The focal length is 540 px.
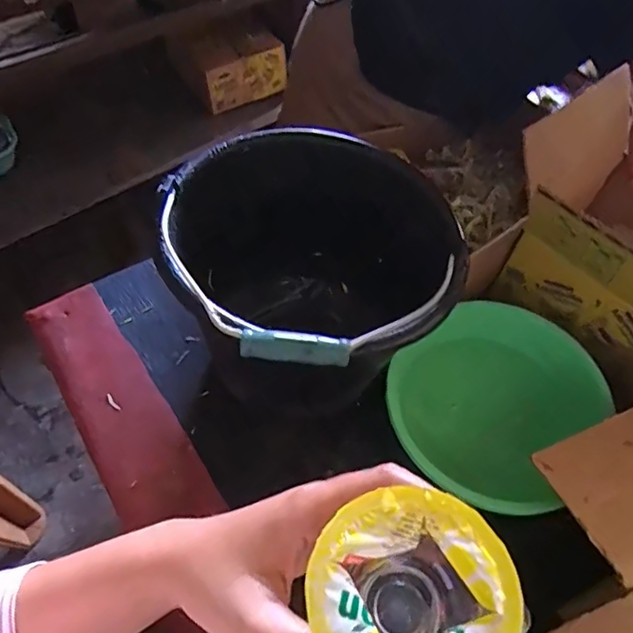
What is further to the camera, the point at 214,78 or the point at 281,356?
the point at 214,78

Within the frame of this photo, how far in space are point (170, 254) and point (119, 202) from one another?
3.574 feet

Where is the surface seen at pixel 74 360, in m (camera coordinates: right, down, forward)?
(-0.284, 0.052, 0.633)

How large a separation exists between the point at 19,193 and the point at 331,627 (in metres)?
1.333

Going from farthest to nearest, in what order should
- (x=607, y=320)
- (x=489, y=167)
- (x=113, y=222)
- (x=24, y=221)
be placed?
1. (x=113, y=222)
2. (x=24, y=221)
3. (x=489, y=167)
4. (x=607, y=320)

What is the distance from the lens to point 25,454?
1203 mm

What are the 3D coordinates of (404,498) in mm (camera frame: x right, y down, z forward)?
(34, 70, 207)

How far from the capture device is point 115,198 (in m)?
1.426

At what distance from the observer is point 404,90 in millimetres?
767

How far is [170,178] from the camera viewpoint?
19.35 inches

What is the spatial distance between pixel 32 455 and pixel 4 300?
40.3 centimetres

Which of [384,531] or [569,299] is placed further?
[569,299]

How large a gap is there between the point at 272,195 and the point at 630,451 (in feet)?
1.423

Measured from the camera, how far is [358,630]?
0.188 m

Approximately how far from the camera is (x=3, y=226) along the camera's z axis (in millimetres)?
1215

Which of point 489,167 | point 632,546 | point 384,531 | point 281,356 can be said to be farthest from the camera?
point 489,167

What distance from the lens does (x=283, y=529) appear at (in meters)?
0.222

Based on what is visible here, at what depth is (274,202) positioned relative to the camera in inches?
23.40

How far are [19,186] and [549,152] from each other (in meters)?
1.162

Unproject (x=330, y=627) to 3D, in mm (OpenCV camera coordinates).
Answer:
(5, 108, 188)

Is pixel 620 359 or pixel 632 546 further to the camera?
pixel 620 359

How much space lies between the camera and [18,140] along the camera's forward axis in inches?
48.50
